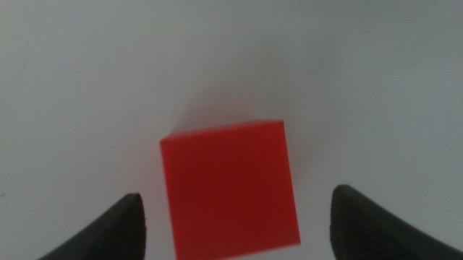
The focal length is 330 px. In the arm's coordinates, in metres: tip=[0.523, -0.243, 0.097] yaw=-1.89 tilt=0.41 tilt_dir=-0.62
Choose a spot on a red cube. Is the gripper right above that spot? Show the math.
Red cube: at (231, 188)
Spot straight below the gripper: (237, 198)
Error right in the picture ~ -0.003 m
Error up in the picture ~ 0.004 m
Picture right, in the arm's axes = (cos(yaw), sin(yaw)) = (cos(-1.89), sin(-1.89)) = (-0.314, -0.949)
Picture up, in the arm's axes = (-sin(yaw), cos(yaw)) = (0.949, -0.314)
Move = error right * picture right + error up * picture up = -0.003 * (-0.314, -0.949) + 0.004 * (0.949, -0.314) = (0.005, 0.002) m
Goal = tip + move = (0.523, -0.243) + (0.005, 0.002) = (0.528, -0.241) m
Length of the move = sqrt(0.005**2 + 0.002**2) = 0.005 m
Lined up (within 0.02 m)? 0.005 < 0.02, so yes
